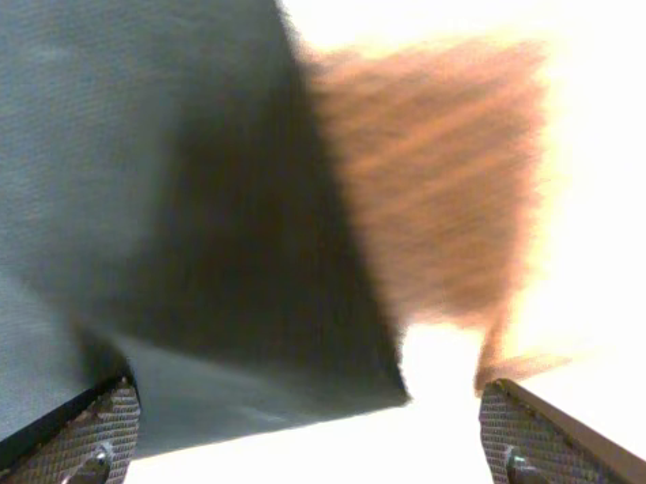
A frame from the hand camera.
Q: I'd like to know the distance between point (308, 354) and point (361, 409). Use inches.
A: About 0.8 inches.
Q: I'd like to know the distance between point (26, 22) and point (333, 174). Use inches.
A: About 2.4 inches.
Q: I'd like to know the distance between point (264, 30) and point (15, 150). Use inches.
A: About 2.2 inches.
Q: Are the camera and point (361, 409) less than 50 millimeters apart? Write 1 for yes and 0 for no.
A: 0
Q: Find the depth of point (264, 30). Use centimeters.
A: About 7.7 centimeters.
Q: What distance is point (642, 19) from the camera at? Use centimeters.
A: About 7.5 centimeters.
